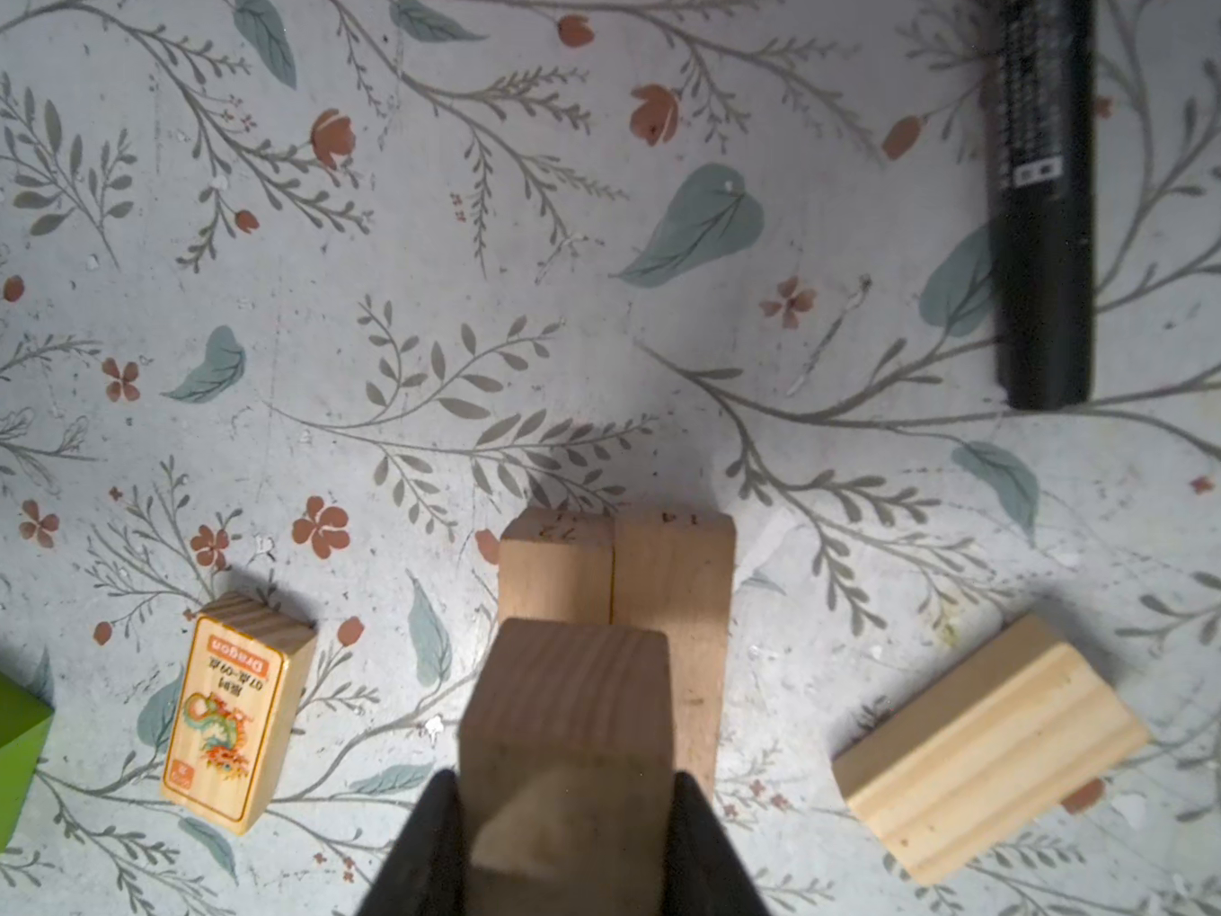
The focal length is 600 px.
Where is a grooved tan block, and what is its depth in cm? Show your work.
Position in the image: (1020, 726)
Edges: (872, 830), (1094, 673)
Size in the image = √((1094 − 872)² + (830 − 673)²) = 272 px
Physical size ≈ 5.9 cm
Distance from the camera = focal length × physical size / size in the image = 600 × 5.9 / 272 = 13.0 cm
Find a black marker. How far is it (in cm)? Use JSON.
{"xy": [1038, 168], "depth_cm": 11.3}
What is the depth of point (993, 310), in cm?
13.1
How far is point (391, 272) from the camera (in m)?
0.15
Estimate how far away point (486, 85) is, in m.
0.14
